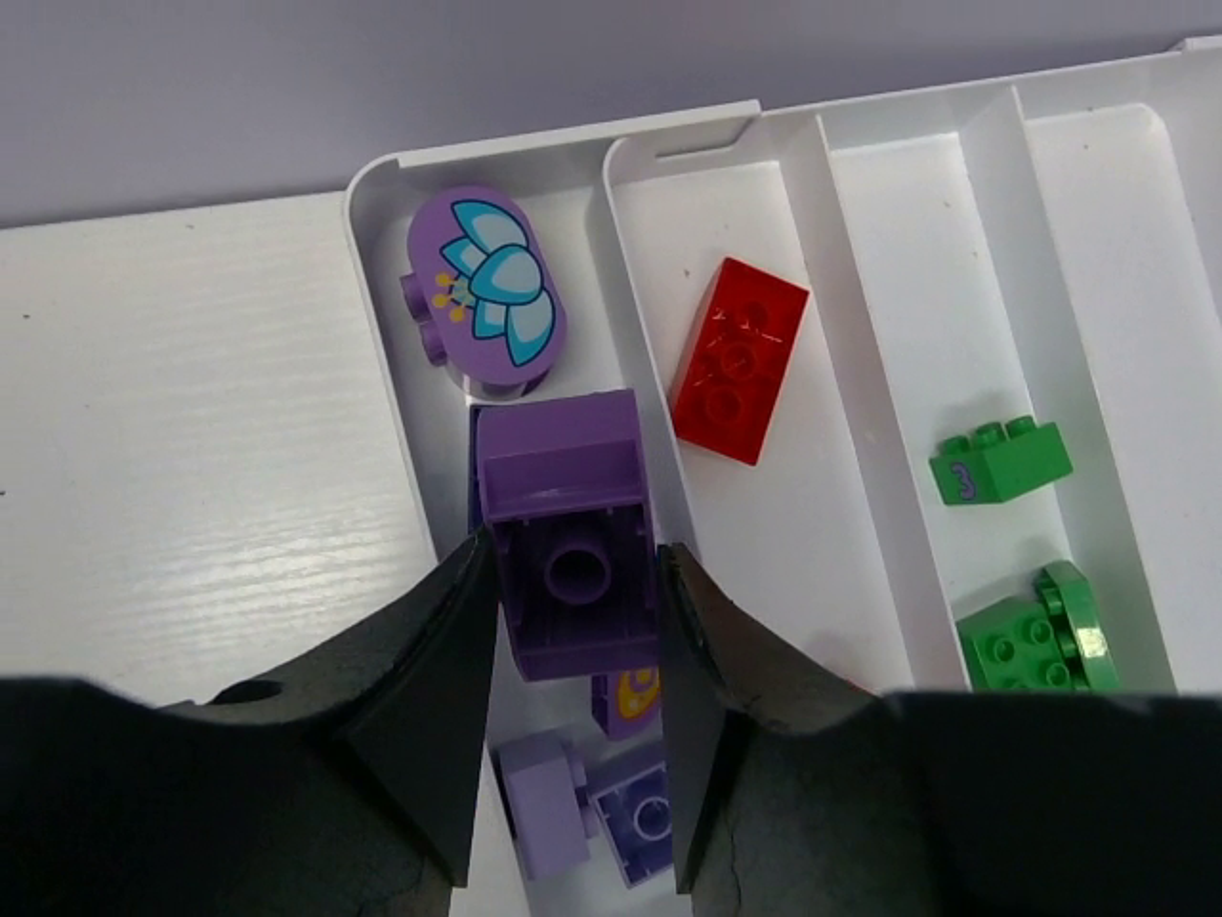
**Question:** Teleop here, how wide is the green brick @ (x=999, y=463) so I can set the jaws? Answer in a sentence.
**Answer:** The width of the green brick @ (x=999, y=463) is 2.6 centimetres.

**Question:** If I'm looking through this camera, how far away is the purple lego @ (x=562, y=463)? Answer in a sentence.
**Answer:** Measured from the camera, the purple lego @ (x=562, y=463) is 13.9 centimetres away.

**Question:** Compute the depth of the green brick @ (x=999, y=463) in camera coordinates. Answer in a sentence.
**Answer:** In camera coordinates, the green brick @ (x=999, y=463) has a depth of 25.5 centimetres.

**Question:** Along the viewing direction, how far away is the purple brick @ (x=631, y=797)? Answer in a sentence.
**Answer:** In camera coordinates, the purple brick @ (x=631, y=797) has a depth of 23.4 centimetres.

